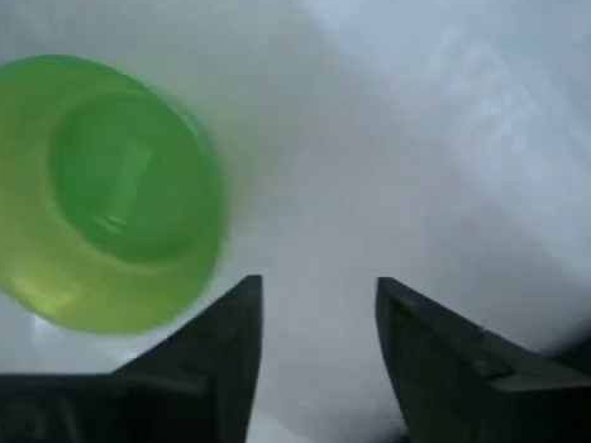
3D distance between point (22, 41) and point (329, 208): 16 cm
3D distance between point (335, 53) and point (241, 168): 6 cm
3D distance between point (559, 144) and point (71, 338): 27 cm
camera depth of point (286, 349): 22 cm
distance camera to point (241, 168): 19 cm
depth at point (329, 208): 19 cm
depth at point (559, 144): 17 cm
